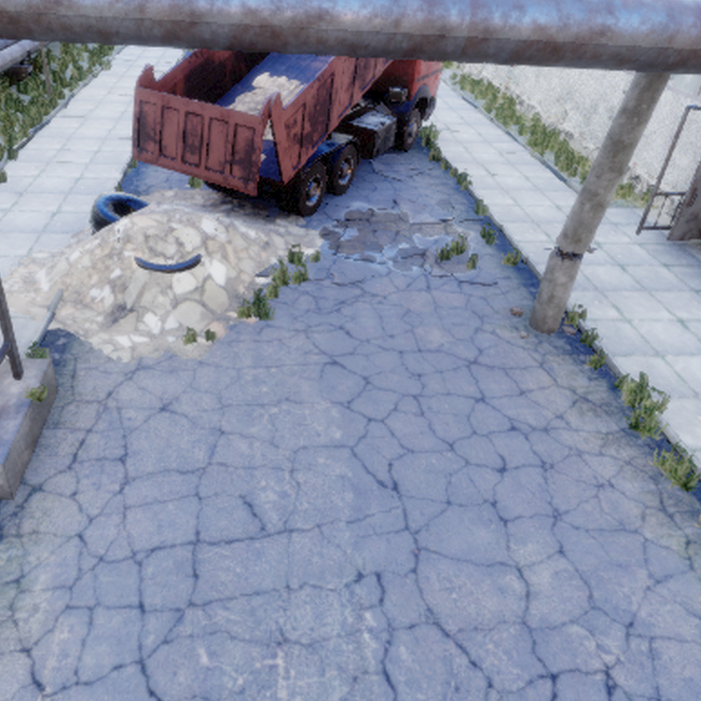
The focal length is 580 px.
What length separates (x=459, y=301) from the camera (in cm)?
1077

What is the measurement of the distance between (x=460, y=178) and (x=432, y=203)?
1.69 meters

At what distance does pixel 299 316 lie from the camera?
9.87 m

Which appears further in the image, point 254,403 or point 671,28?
point 254,403

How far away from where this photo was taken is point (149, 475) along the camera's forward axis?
22.9 feet

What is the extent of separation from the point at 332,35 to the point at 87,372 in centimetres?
612

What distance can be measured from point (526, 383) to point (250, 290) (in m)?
4.81

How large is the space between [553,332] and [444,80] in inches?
766

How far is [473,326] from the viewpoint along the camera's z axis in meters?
10.2

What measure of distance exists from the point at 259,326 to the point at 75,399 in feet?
9.94

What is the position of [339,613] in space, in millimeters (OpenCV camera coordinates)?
(-133, 2511, 6033)

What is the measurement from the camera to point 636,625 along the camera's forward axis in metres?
6.35

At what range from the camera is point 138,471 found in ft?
23.0

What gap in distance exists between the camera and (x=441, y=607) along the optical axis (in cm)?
622

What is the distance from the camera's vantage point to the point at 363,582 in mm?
6311

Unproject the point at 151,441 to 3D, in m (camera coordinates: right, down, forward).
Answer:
(-2.54, 1.11, 7.39)

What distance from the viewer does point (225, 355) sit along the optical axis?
29.0 feet

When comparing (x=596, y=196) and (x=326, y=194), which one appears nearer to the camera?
(x=596, y=196)

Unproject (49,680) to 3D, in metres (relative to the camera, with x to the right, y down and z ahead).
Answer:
(-2.62, 2.81, 5.23)

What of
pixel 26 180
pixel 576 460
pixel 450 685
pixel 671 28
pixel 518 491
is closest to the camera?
pixel 671 28

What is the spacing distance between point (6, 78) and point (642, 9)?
71.4 feet

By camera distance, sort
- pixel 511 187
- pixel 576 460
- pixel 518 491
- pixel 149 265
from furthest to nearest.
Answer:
pixel 511 187
pixel 149 265
pixel 576 460
pixel 518 491

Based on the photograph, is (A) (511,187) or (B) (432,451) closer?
(B) (432,451)
